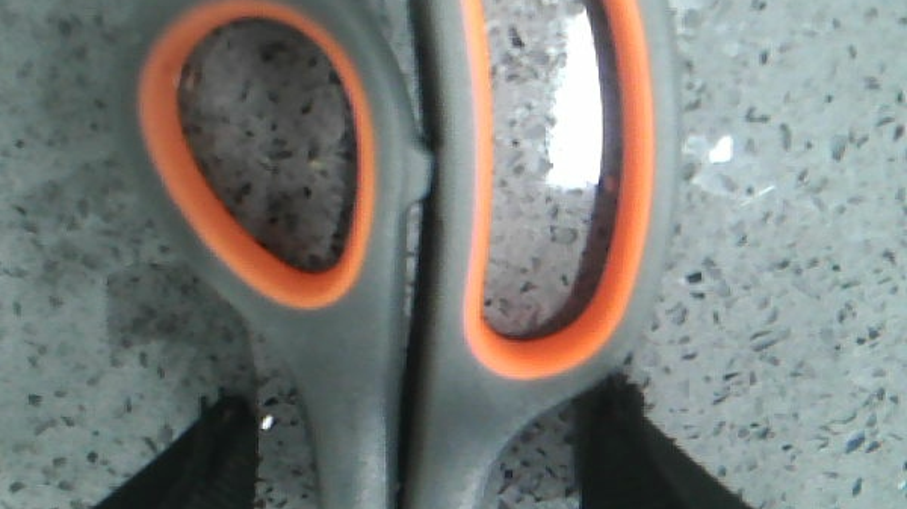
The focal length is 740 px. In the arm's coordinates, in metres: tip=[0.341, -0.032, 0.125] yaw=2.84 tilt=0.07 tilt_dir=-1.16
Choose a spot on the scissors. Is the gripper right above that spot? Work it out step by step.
Scissors: pixel (434, 391)
Going straight down, the gripper lands at: (421, 453)
Offset right in the image ≈ 0.002 m
Offset up in the image ≈ 0.012 m
Image right, in the arm's axes = (cos(yaw), sin(yaw)) = (cos(2.84), sin(2.84)) = (-0.955, 0.297)
Image up, in the arm's axes = (-sin(yaw), cos(yaw)) = (-0.297, -0.955)
Move = offset right × image right + offset up × image up = 0.002 × (-0.955, 0.297) + 0.012 × (-0.297, -0.955) = (-0.005, -0.011) m
New position = tip + move = (0.341, -0.032) + (-0.005, -0.011) = (0.336, -0.043) m
Length of the move = √((-0.005)² + (-0.011)²) = 0.012 m
Lined up (within 0.02 m)? 0.012 < 0.02, so yes
